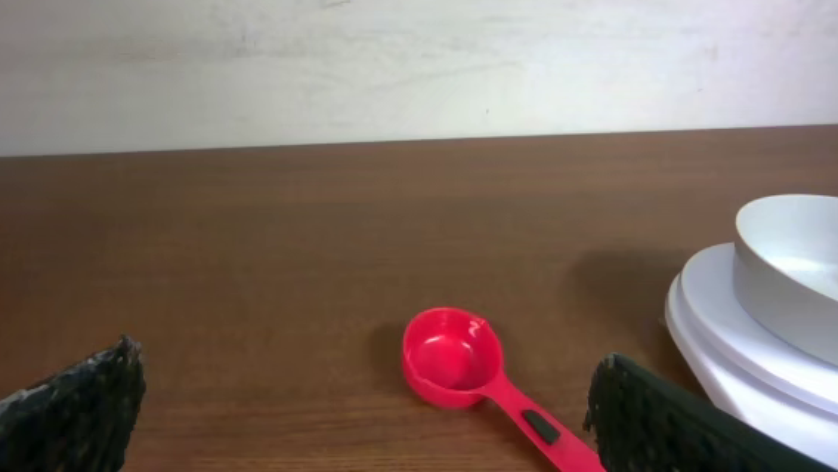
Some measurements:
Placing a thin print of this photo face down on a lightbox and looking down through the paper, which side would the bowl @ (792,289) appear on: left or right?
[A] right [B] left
B

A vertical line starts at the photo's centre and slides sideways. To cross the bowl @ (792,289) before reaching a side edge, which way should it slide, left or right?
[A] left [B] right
B

